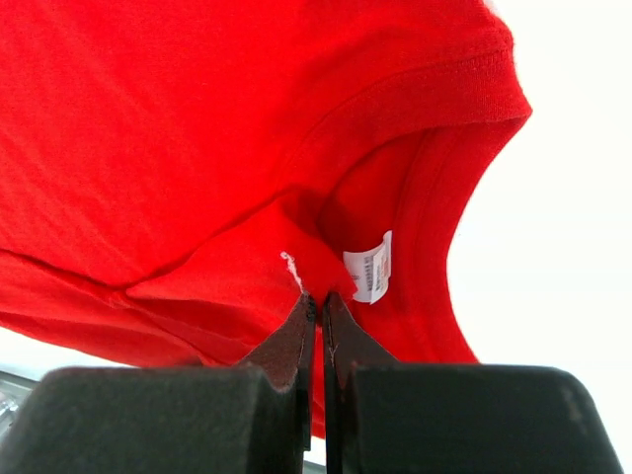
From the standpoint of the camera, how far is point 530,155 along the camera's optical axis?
13.6 centimetres

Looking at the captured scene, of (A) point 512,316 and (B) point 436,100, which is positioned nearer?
(B) point 436,100

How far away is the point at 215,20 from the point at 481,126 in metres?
0.11

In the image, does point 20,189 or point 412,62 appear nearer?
point 412,62

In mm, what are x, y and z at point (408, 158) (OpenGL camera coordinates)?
(36, 34, -150)

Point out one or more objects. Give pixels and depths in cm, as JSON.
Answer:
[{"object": "white label", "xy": [370, 267], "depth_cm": 16.5}]

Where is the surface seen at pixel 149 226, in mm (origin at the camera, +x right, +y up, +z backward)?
(-97, 12, -225)

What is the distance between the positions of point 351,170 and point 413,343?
0.10 metres

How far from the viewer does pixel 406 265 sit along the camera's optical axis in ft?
0.58

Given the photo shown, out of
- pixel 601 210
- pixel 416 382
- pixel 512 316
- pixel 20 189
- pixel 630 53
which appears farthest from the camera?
pixel 20 189

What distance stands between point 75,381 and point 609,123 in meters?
0.15

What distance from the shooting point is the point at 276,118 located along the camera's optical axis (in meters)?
0.16

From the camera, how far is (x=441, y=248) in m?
0.17

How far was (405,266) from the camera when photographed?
0.585 ft

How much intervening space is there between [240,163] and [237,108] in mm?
25

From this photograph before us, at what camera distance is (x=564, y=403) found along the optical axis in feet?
0.10

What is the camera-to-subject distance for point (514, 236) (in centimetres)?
15.5

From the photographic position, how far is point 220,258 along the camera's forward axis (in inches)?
7.92
